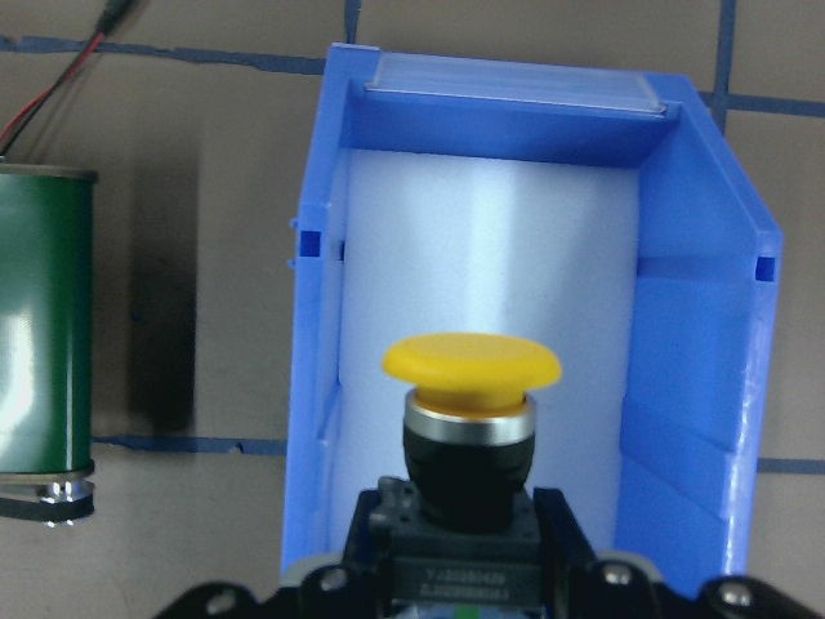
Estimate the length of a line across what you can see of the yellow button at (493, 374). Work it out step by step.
Physical span ≈ 4.3 cm
Edge pixels: (389, 374), (561, 374)
Apparent span = 561 − 389 = 172 px
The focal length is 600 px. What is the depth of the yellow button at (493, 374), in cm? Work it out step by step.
Depth = focal length × physical span / apparent span = 600 × 4.3 / 172 = 15.0 cm
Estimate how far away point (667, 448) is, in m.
0.32
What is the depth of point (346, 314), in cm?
34.9
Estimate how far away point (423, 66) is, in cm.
32.1
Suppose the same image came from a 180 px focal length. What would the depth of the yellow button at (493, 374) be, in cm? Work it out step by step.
Depth = focal length × physical span / apparent span = 180 × 4.3 / 172 = 4.5 cm
